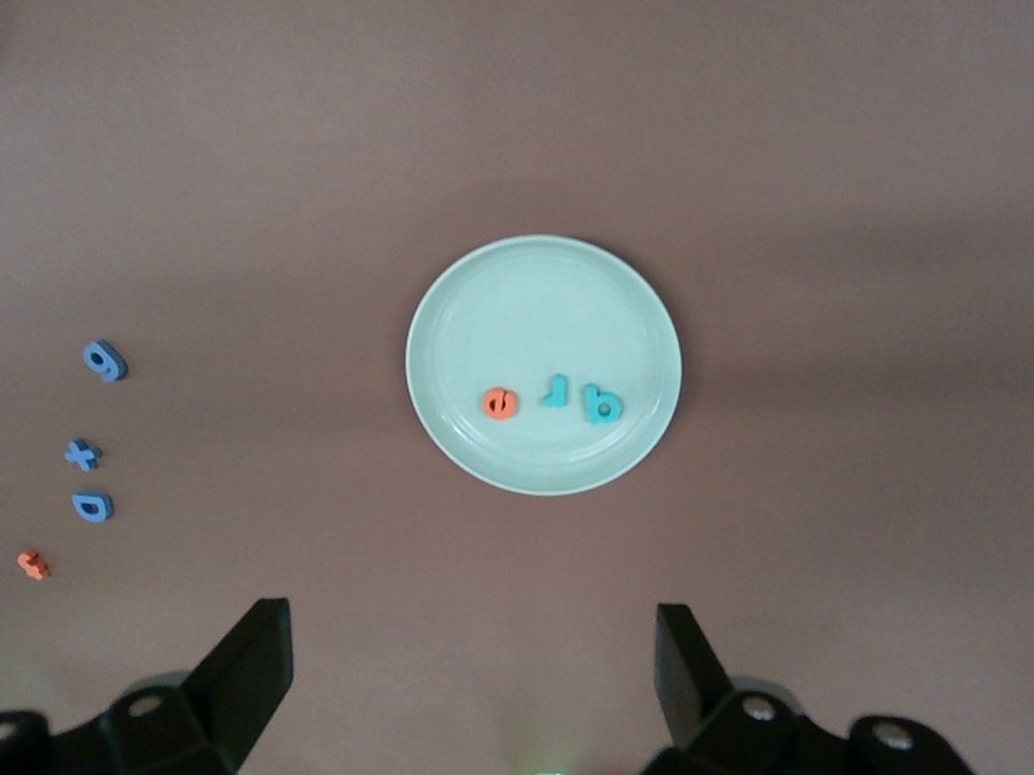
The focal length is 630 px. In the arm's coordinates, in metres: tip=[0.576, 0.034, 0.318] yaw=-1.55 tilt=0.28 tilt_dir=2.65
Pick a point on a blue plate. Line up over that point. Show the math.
Blue plate: pixel (543, 322)
Going straight down, the gripper lands at: (561, 321)
Gap right in the picture ≈ -0.013 m
Gap up in the picture ≈ -0.001 m
Picture right, in the arm's axes = (cos(yaw), sin(yaw)) = (cos(-1.55), sin(-1.55)) = (0.021, -1.000)
Picture up, in the arm's axes = (-sin(yaw), cos(yaw)) = (1.000, 0.021)
Move = gap right · picture right + gap up · picture up = -0.013 · (0.021, -1.000) + (-0.001) · (1.000, 0.021) = (-0.001, 0.013) m
Goal = tip + move = (0.576, 0.034) + (-0.001, 0.013) = (0.575, 0.047) m
Length of the move = √((-0.001)² + 0.013²) = 0.013 m
Lined up already (within 0.02 m)? 0.013 < 0.02, so yes
